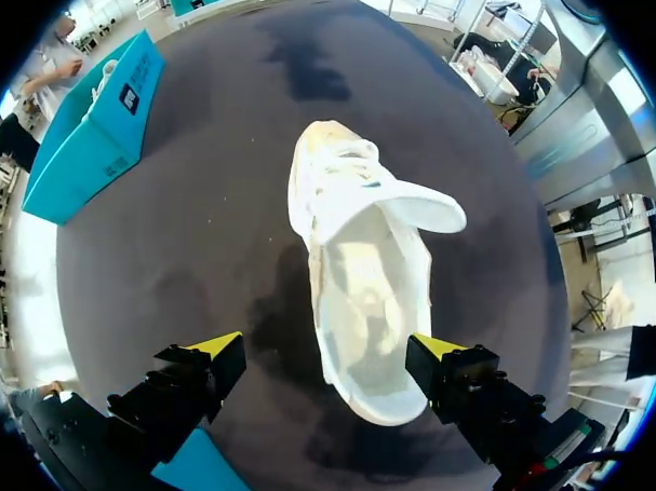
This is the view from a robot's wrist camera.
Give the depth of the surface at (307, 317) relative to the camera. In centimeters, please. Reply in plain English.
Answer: The depth is 23.0 cm.
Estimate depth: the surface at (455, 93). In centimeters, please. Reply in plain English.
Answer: About 31.7 cm.
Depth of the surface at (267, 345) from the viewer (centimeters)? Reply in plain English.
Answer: The camera is 22.1 cm from the surface at (267, 345).
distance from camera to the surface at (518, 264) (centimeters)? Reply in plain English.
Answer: Close to 25.3 cm.
